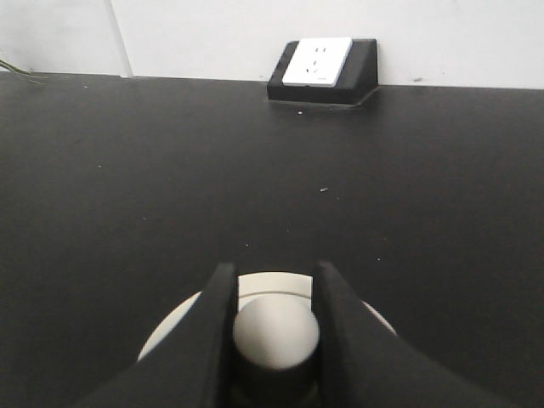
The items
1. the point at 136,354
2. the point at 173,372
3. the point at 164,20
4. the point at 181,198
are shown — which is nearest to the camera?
the point at 173,372

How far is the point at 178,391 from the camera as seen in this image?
0.203 feet

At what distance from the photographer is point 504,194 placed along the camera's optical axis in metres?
0.35

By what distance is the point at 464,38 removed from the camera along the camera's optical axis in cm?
55.1

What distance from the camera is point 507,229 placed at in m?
0.32

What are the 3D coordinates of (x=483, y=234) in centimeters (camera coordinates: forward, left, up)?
(31.6, -15.8, -3.3)

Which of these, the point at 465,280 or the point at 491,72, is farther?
the point at 491,72

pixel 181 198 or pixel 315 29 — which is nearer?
pixel 181 198

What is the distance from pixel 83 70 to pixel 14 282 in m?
0.83

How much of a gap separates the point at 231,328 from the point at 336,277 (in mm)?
29

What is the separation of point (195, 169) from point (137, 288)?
192mm

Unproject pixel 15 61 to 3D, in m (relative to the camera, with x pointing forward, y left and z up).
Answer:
(1.188, 0.721, 0.363)

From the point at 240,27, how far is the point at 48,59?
65.5 centimetres

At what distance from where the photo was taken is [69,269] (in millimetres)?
355

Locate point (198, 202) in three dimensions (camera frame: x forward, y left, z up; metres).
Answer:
(0.420, 0.074, -0.012)

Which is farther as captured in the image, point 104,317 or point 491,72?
point 491,72

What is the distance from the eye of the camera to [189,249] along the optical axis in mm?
355

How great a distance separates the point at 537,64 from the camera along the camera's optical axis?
1.712 ft

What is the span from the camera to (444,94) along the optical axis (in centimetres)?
56.4

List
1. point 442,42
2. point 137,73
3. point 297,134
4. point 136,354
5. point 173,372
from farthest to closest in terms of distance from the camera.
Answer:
point 137,73 > point 442,42 > point 297,134 > point 136,354 > point 173,372

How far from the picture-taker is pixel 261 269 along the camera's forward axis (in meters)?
0.32

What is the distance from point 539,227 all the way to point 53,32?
1.10 metres

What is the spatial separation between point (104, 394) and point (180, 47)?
0.84 m
